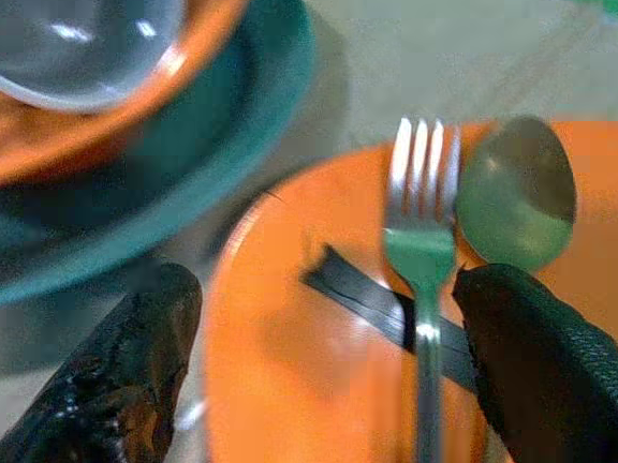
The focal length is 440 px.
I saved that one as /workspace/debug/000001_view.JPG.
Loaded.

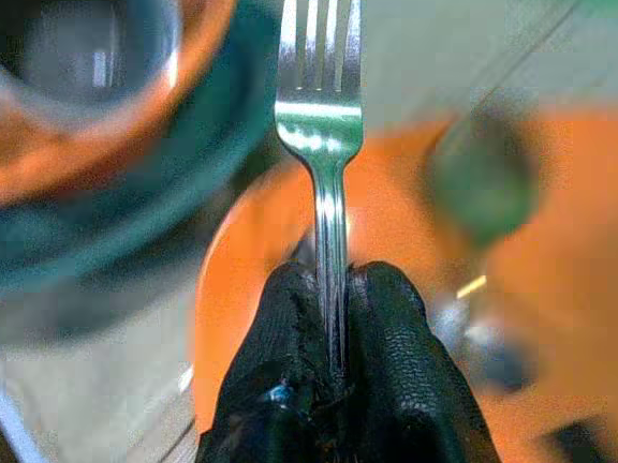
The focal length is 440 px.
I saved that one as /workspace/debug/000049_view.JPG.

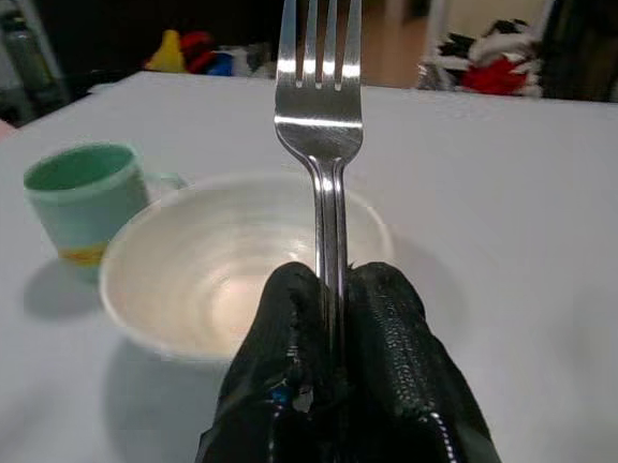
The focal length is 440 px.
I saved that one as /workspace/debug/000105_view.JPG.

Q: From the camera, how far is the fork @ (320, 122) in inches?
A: 4.8 inches
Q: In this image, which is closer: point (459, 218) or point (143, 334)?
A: point (143, 334)
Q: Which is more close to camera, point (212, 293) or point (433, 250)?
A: point (212, 293)
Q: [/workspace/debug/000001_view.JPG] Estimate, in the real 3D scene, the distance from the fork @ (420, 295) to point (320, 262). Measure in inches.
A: 1.4 inches
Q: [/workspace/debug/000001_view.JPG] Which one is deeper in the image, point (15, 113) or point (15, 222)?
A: point (15, 222)
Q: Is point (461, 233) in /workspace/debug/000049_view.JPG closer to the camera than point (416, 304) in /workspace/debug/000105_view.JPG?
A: no
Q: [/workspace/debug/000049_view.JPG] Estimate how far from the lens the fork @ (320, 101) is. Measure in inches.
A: 4.5 inches
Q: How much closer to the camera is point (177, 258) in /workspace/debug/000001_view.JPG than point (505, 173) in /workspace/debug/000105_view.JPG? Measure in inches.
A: 10.0 inches
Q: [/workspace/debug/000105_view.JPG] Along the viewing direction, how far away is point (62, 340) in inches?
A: 10.8 inches
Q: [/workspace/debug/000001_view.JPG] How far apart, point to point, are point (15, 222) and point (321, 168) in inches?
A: 4.4 inches
